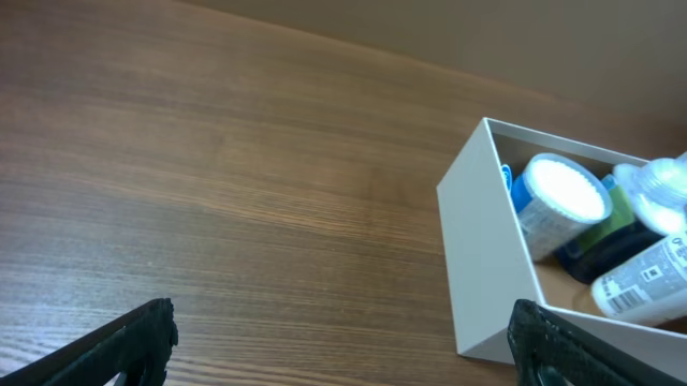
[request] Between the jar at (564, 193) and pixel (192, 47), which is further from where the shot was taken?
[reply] pixel (192, 47)
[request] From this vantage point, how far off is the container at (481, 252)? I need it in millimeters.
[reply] roughly 275 millimeters
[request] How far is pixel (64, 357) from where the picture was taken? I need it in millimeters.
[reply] roughly 62 millimeters
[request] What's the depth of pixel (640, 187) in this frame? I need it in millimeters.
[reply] roughly 300 millimeters
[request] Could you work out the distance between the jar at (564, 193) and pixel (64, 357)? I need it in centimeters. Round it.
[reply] roughly 36 centimeters
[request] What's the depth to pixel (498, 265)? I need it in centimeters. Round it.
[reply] roughly 25 centimeters
